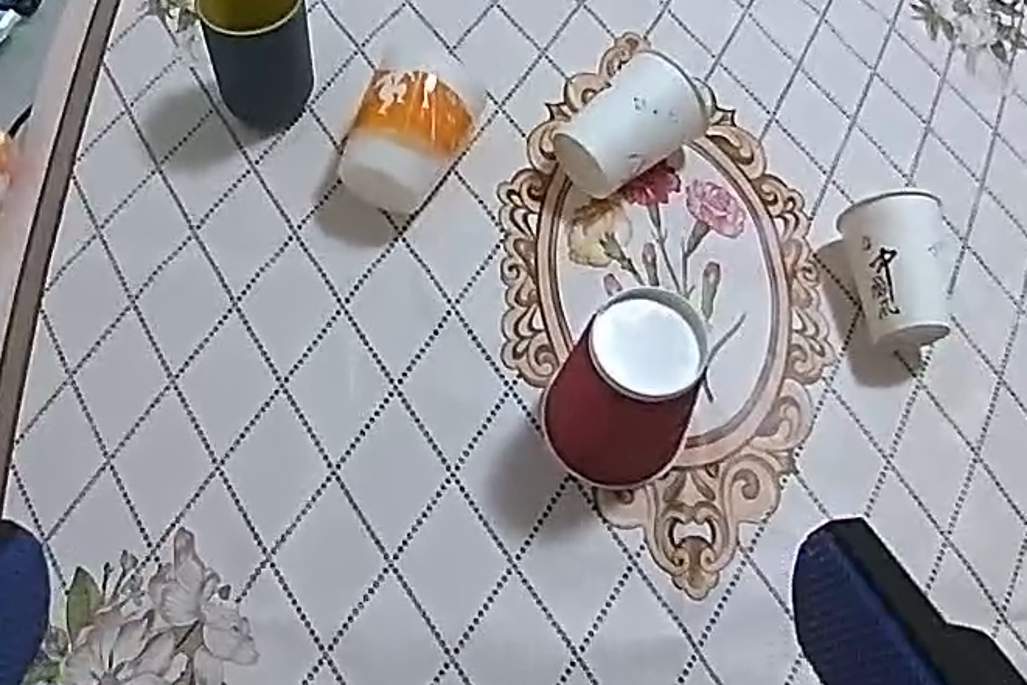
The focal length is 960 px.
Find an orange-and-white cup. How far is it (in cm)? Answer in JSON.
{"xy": [404, 135], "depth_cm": 56.8}
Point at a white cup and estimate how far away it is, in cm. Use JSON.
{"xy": [626, 123], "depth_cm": 58.2}
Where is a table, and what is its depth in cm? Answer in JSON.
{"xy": [345, 375], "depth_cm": 55.8}
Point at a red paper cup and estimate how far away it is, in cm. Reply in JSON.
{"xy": [623, 387], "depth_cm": 43.9}
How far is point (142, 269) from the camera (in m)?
0.596
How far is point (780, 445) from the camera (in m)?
0.530
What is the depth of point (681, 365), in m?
0.446
